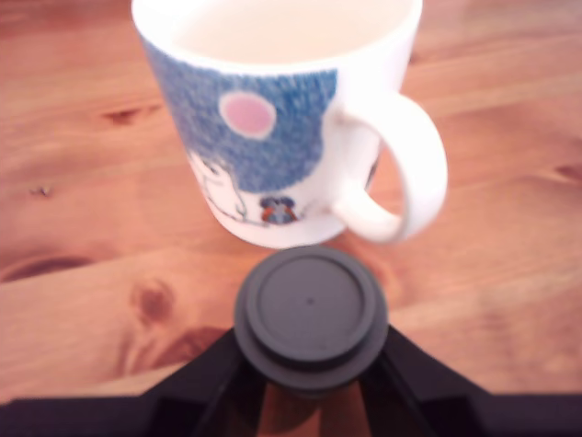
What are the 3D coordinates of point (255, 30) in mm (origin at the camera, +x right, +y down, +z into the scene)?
(-14, -72, 161)

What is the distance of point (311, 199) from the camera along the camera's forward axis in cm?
13.6

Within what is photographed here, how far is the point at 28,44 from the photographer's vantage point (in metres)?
0.26

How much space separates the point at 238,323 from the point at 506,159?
159 millimetres

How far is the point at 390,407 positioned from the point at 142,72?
0.731 feet

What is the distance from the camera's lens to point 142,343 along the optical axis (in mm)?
141

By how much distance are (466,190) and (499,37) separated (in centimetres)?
13.7

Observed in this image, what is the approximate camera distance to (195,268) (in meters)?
0.16

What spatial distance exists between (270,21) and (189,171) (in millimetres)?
73

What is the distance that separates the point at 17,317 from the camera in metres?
0.15

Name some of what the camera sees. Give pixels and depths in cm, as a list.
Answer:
- wooden table (79, 301): 15.1 cm
- mug (281, 118): 10.5 cm
- grey capsule (311, 315): 8.3 cm

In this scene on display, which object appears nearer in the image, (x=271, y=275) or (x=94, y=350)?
(x=271, y=275)

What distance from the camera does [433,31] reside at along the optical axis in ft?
0.86

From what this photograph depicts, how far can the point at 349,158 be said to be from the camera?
0.409 feet

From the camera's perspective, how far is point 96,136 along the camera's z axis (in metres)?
0.21

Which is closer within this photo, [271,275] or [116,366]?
[271,275]

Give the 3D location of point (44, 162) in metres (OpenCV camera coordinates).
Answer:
(-0.115, -0.026, 0.196)

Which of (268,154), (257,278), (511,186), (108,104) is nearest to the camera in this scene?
(257,278)
